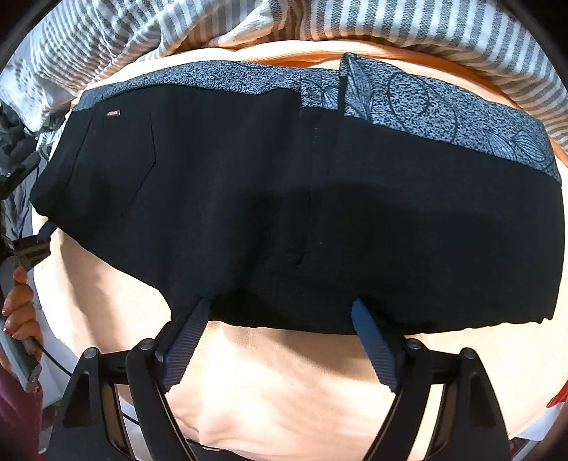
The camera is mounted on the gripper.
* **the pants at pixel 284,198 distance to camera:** 12.2 cm.
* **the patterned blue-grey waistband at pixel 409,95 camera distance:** 10.1 cm.
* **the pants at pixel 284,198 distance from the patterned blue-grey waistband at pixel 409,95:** 10.8 cm.
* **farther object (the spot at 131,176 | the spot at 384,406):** The spot at 131,176.
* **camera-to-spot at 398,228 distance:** 10.8 cm.
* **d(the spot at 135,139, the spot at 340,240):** 18.9 cm.
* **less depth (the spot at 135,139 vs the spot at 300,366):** The spot at 300,366.
